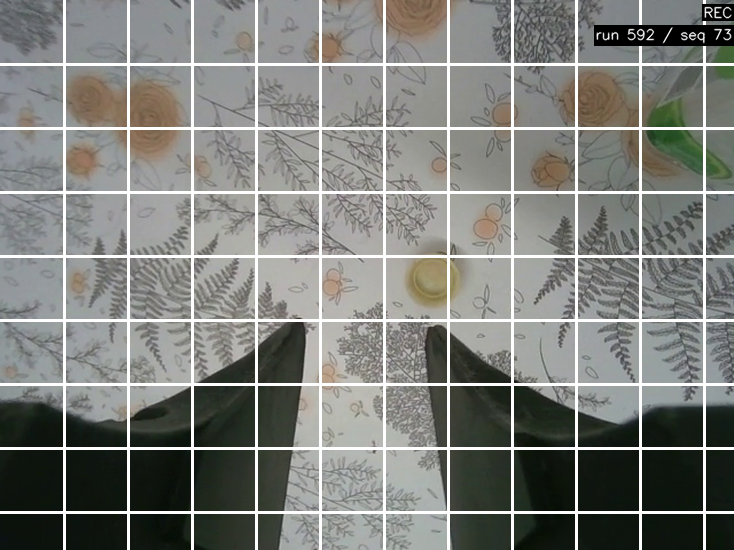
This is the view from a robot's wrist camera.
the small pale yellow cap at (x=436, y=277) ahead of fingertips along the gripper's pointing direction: 8.3 centimetres
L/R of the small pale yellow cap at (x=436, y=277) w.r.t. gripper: Right
